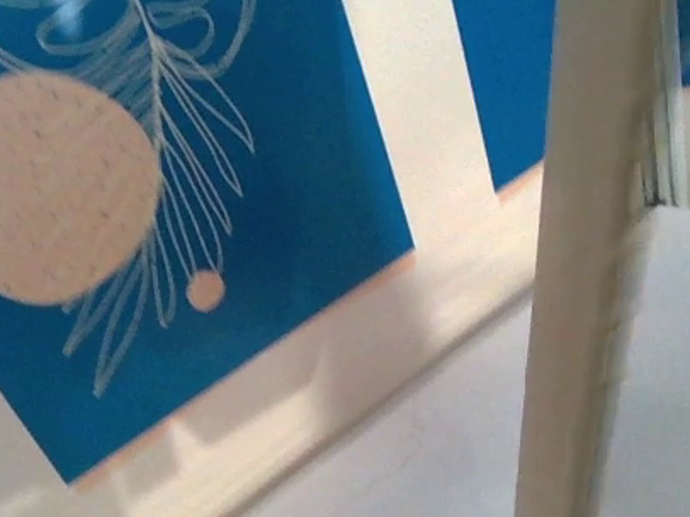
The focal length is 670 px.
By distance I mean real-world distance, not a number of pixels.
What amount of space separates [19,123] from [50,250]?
9.7 centimetres

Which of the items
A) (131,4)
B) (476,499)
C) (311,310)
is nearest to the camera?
(131,4)

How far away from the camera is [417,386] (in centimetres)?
73.1

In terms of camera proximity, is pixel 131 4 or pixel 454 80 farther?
pixel 454 80

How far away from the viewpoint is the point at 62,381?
0.523m

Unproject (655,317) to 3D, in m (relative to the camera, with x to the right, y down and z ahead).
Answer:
(0.314, 0.061, 0.715)

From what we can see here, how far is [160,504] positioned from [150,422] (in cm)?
8.6

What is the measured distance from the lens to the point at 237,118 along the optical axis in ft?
1.882

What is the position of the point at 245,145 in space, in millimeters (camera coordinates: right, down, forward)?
(-87, -97, 583)

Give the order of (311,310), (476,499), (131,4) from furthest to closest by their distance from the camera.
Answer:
(311,310) > (476,499) > (131,4)

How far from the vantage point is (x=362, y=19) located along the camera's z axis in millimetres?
630

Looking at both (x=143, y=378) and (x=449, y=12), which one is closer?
(x=143, y=378)

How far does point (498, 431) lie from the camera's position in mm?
636

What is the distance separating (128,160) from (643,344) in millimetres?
516

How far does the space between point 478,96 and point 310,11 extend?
22.3 centimetres

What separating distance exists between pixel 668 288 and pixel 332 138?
400mm

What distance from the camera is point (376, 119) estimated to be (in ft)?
2.171

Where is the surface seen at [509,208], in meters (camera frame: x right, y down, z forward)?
(0.186, -0.056, 0.800)

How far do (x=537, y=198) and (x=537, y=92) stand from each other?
0.393 ft

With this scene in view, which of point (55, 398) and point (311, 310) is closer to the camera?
point (55, 398)

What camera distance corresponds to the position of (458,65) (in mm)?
710

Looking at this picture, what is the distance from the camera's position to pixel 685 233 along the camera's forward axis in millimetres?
830

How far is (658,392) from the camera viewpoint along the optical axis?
62.2cm
